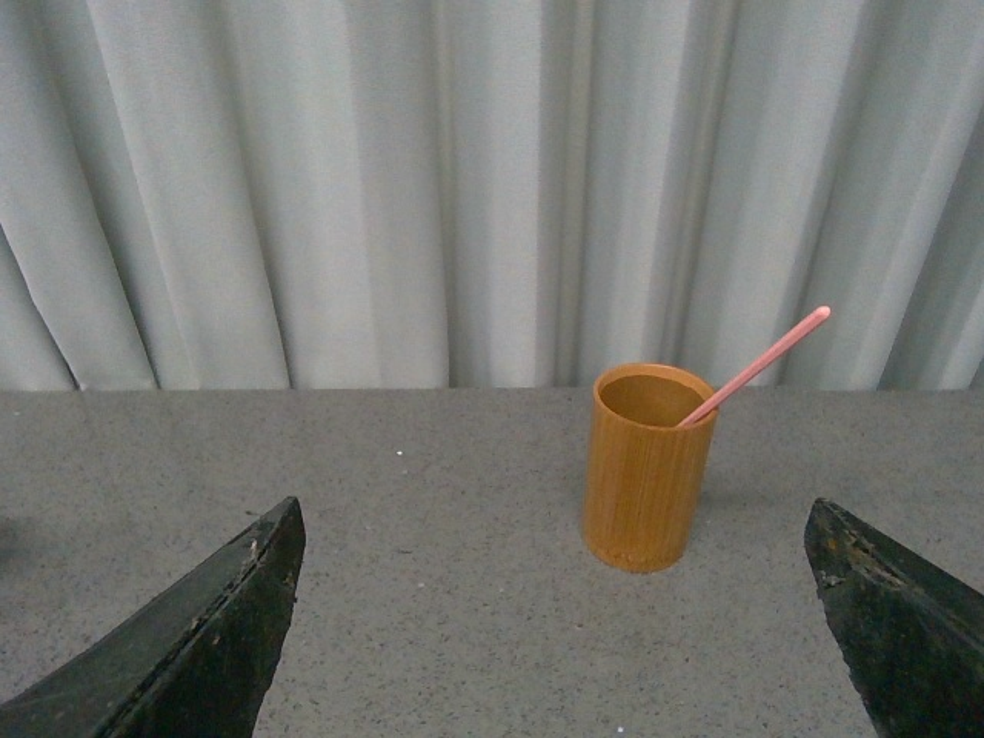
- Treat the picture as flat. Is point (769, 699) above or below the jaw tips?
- Point (769, 699) appears below the jaw tips in the picture.
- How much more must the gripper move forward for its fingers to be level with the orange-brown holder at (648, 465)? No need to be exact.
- 9 in.
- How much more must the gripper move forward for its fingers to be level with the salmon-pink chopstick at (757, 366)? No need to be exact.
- 9 in.
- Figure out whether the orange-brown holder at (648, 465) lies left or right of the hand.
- The orange-brown holder at (648, 465)? right.
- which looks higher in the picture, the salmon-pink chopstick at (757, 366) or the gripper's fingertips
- In the picture, the salmon-pink chopstick at (757, 366) appears higher than the gripper's fingertips.
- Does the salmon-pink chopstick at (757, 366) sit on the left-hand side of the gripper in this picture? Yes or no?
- No
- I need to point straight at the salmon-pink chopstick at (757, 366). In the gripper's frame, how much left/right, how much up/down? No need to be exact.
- Move 6 in to the right and 4 in down.
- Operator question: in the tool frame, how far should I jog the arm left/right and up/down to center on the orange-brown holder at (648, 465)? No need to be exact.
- Aligning the claw with the orange-brown holder at (648, 465) in gripper coordinates takes 4 in to the right and 7 in down.
